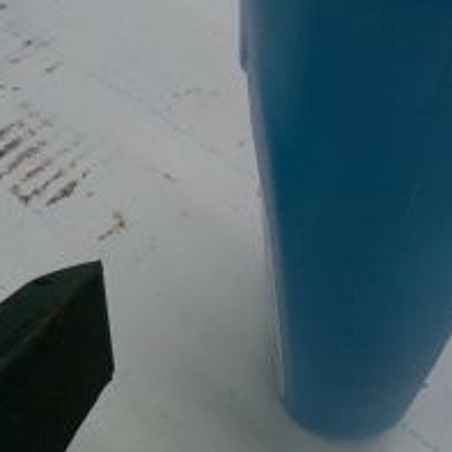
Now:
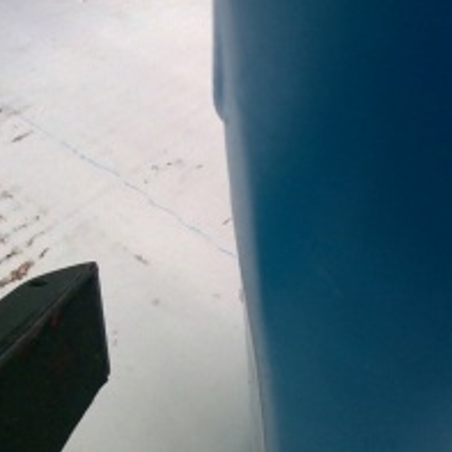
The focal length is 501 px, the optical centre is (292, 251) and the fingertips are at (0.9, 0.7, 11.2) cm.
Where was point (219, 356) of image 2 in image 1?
[238, 256]
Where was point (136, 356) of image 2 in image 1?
[169, 258]
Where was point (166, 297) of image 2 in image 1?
[192, 209]
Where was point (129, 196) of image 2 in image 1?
[155, 122]
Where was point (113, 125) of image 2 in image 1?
[135, 55]
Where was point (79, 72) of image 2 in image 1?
[98, 2]
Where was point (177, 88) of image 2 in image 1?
[192, 17]
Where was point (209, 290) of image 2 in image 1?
[228, 203]
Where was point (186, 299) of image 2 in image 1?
[209, 211]
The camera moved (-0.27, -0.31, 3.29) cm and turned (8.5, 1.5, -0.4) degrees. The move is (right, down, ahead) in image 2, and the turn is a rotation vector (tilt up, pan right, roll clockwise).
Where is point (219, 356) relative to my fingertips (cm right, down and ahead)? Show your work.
Same point in image 1: (238, 256)
Lens distortion: small
Without the rotation = (238, 256) rotated by (-8.5, -1.5, 0.4) degrees = (224, 331)
Shift in y = 331 - 356 = -25 px
Pixels from centre = 331 - 251 = 80 px
Depth = (focal length * move down - pixels from centre * move ahead) / shift = (501 * (-0.31) - 80 * 3.29) / (-25) = (-155.31 - 263.2) / (-25) = -418.51 / (-25) = 16.7 cm
Right of the camera = (x - centre x) * depth / focal length = (219 - 292) * 16.7 / 501 = -2.4 cm
Down from the camera = (y - centre y) * depth / focal length = (356 - 251) * 16.7 / 501 = 3.5 cm
Offset = (right, down, depth) - fingertips = (-2.4, 3.5, 16.7) - (0.9, 0.7, 11.2) = (-3.3, 2.8, 5.5) cm
Between the fingers? no
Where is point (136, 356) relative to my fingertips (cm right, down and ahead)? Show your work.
Same point in image 1: (169, 258)
Lens distortion: small
Without the rotation = (169, 258) rotated by (-8.5, -1.5, 0.4) degrees = (153, 332)
Shift in y = 332 - 356 = -24 px
Pixels from centre = 332 - 251 = 81 px
Depth = (focal length * move down - pixels from centre * move ahead) / shift = (501 * (-0.31) - 81 * 3.29) / (-24) = (-155.31 - 266.49) / (-24) = -421.8 / (-24) = 17.6 cm
Right of the camera = (x - centre x) * depth / focal length = (136 - 292) * 17.6 / 501 = -5.5 cm
Down from the camera = (y - centre y) * depth / focal length = (356 - 251) * 17.6 / 501 = 3.7 cm
Offset = (right, down, depth) - fingertips = (-5.5, 3.7, 17.6) - (0.9, 0.7, 11.2) = (-6.4, 3.0, 6.4) cm
Between the fingers? no
